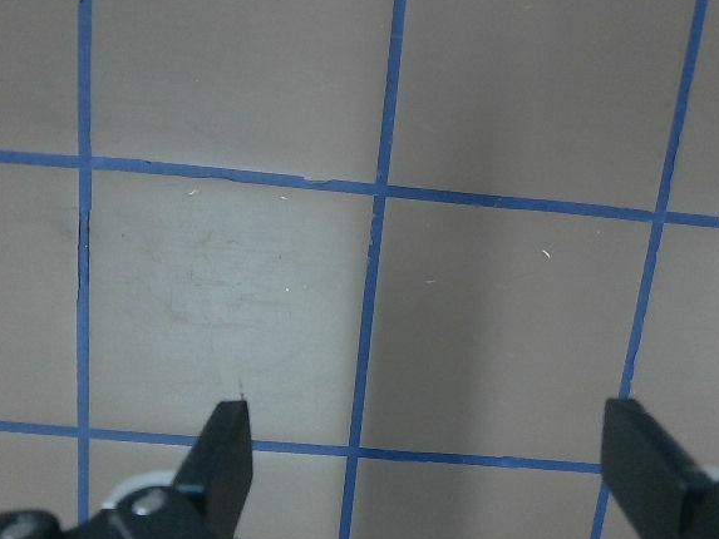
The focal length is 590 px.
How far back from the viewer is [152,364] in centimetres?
51.8

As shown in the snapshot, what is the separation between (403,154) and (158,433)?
1.072 feet

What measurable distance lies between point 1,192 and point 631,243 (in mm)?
528

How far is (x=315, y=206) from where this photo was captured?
1.612ft

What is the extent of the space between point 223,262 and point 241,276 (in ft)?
0.061

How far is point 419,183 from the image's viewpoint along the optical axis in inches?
19.21

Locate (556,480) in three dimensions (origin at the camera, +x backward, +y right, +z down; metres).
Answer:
(-0.544, 0.185, 0.199)

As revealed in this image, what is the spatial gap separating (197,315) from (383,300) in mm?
160

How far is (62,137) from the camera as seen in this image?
1.573ft

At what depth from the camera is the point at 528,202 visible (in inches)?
19.34

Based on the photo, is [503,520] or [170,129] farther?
[503,520]

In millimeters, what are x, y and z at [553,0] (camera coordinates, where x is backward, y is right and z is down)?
(-459, 154, -214)

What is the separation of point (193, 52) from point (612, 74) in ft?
1.105

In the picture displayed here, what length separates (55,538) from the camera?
0.320ft

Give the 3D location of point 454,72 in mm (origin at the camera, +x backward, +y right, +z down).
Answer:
(-470, 77, -159)

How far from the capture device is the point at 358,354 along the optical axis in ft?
1.699

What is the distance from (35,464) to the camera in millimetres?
536

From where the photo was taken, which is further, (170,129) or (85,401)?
(85,401)

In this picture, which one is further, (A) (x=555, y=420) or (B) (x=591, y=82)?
(A) (x=555, y=420)

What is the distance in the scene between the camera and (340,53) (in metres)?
0.467

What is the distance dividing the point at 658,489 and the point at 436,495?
0.466 metres
